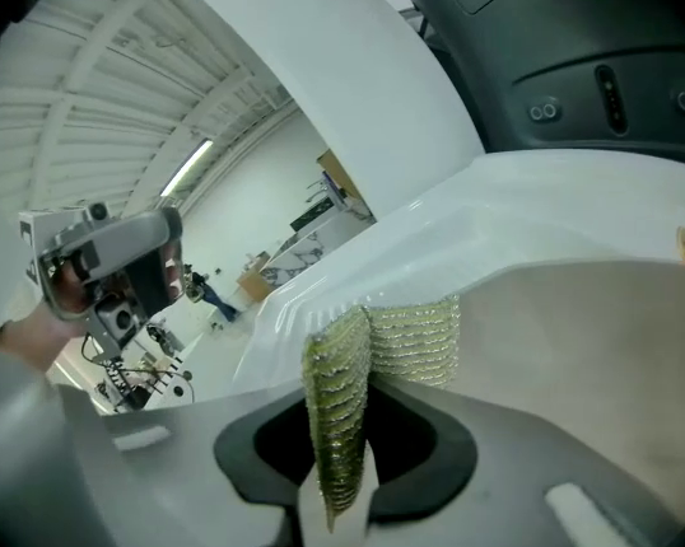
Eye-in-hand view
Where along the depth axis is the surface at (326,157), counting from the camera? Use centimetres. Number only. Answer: 122.5
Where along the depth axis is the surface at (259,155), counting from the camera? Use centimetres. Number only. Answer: 308.4
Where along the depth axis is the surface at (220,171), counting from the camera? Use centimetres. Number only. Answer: 299.8
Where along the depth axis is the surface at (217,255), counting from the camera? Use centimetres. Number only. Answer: 376.0
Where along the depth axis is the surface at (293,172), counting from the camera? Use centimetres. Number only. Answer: 325.9
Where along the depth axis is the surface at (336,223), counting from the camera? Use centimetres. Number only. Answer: 63.4
